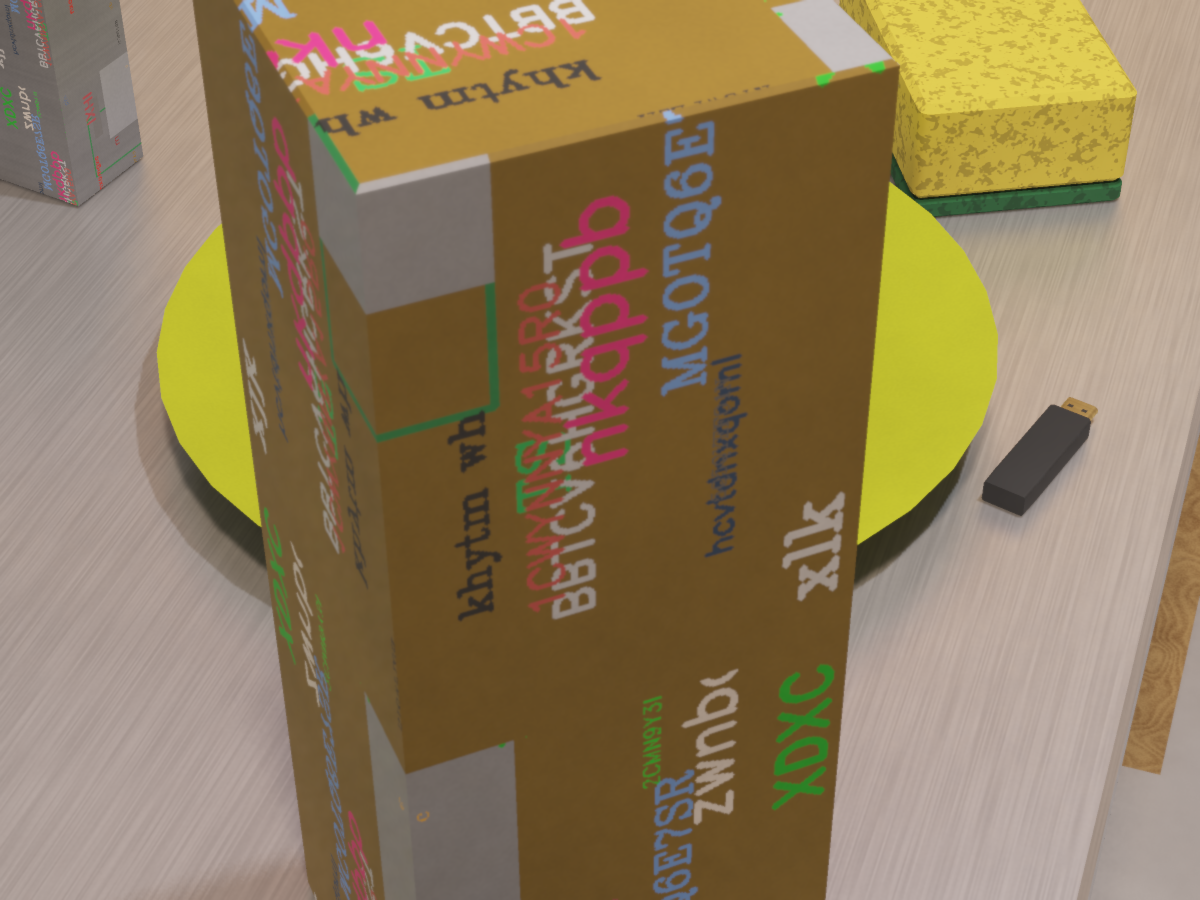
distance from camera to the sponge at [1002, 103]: 62 cm
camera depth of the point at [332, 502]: 34 cm
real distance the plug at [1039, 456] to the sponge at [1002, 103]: 11 cm
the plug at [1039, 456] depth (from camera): 55 cm
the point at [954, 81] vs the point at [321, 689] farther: The point at [954, 81]
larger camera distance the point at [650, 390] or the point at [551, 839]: The point at [551, 839]
